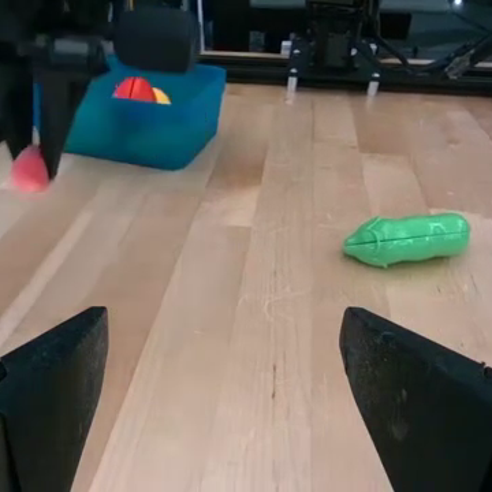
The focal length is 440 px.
Test item: indicate whether the cucumber located at (418, 238) is located left or right of the gripper. Answer in a sentence.
Answer: Pretty sure it's right.
Along the approach direction, how far must the gripper still advance to reach the cucumber located at (418, 238)? Tell me briefly.
Answer: Close to 18.2 cm.
